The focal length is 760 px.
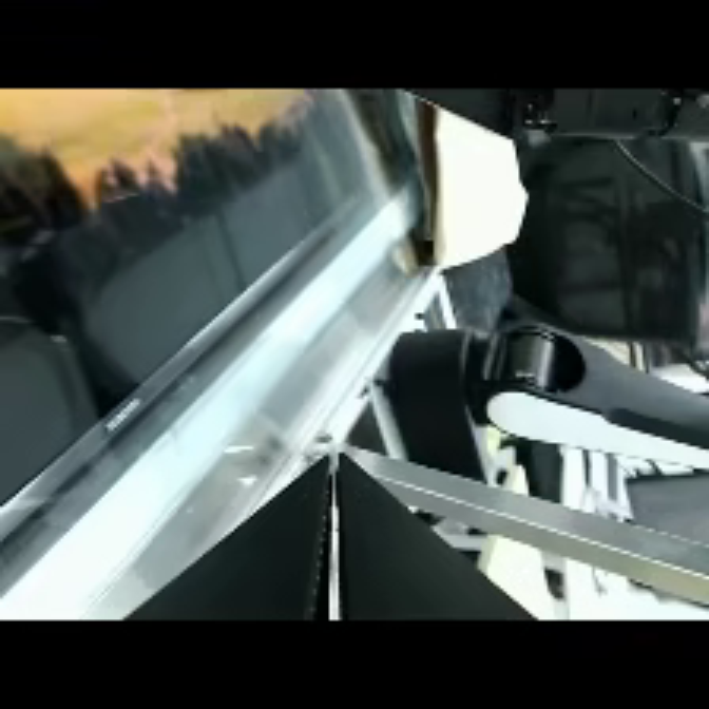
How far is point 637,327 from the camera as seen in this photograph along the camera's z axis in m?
1.484

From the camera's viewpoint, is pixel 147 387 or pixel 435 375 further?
pixel 435 375

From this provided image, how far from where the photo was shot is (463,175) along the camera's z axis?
2.763 feet

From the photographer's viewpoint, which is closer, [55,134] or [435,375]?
[55,134]

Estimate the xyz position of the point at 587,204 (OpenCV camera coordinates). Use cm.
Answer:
(50.1, -31.8, 148.3)

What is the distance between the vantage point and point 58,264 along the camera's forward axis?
0.376m

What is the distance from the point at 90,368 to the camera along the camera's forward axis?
393 millimetres

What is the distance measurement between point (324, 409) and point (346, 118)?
10.49 inches

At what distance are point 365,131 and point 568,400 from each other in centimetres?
31.5

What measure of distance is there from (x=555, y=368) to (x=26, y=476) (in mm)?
430

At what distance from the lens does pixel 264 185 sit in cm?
55.1

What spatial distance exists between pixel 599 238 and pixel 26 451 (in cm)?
133.5

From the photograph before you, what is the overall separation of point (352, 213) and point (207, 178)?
0.716 ft

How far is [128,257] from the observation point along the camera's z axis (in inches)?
16.58

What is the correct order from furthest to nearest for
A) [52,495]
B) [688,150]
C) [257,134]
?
1. [688,150]
2. [257,134]
3. [52,495]

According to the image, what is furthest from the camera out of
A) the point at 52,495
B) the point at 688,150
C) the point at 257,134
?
the point at 688,150

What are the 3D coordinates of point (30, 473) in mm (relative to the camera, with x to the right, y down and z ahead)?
(-140, 50, 355)

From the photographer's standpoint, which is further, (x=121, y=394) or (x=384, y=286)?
(x=384, y=286)

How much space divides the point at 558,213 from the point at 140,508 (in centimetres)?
128.6

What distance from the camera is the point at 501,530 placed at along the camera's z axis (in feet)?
1.441

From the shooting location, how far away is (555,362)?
631mm

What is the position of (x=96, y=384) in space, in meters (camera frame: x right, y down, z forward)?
(-0.122, 0.009, 0.396)

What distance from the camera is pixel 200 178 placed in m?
0.484
